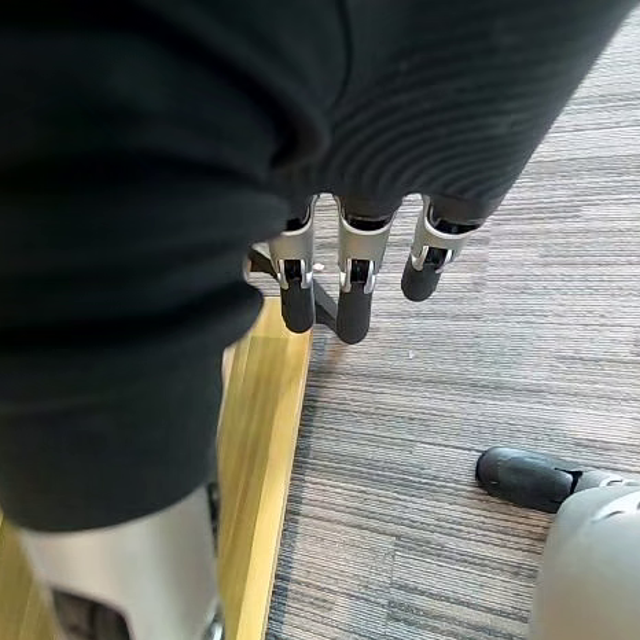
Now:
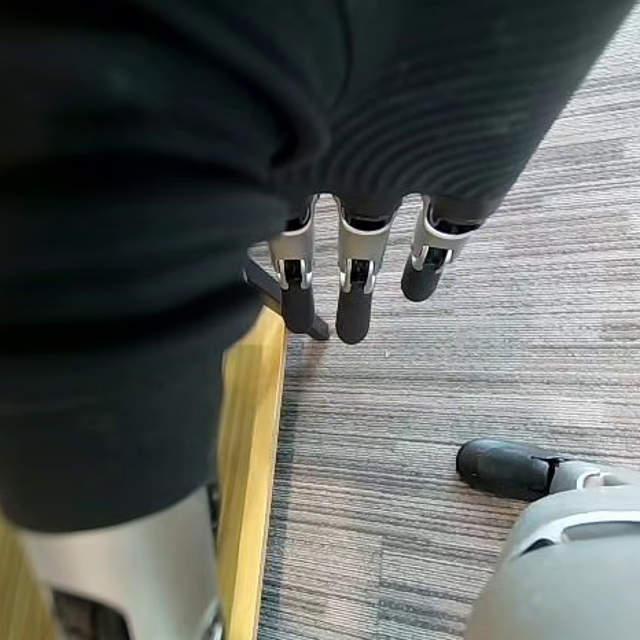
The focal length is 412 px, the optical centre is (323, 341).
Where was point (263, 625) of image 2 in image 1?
[270, 618]
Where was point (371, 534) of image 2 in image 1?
[384, 535]
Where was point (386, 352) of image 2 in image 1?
[410, 353]
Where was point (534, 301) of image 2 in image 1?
[566, 311]
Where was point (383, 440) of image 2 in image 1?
[402, 441]
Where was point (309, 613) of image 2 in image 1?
[317, 609]
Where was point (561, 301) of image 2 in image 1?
[593, 313]
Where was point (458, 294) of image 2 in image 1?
[487, 299]
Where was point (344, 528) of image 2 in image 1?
[356, 526]
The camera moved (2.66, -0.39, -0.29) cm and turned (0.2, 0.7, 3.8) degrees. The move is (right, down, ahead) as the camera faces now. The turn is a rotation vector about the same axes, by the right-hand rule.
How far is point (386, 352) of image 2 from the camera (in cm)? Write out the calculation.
Match in image 1: (410, 353)
Lens distortion: small
With the camera's turn undone = (410, 353) rotated by (-0.2, -0.7, -3.8) degrees = (405, 349)
Disparity in x = 405 - 386 = 19 px
Pixels from centre = 405 - 323 = 82 px
Depth = (focal length × move right - pixels from centre × move ahead) / disparity = (412 × 2.66 - 82 × (-0.29)) / 19 = (1095.92 - (-23.78)) / 19 = 1119.7 / 19 = 58.9 cm
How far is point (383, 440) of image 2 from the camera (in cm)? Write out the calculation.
Match in image 1: (402, 441)
Lens distortion: small
With the camera's turn undone = (402, 441) rotated by (-0.2, -0.7, -3.8) degrees = (403, 437)
Disparity in x = 403 - 383 = 20 px
Pixels from centre = 403 - 323 = 80 px
Depth = (focal length × move right - pixels from centre × move ahead) / disparity = (412 × 2.66 - 80 × (-0.29)) / 20 = (1095.92 - (-23.2)) / 20 = 1119.12 / 20 = 56.0 cm
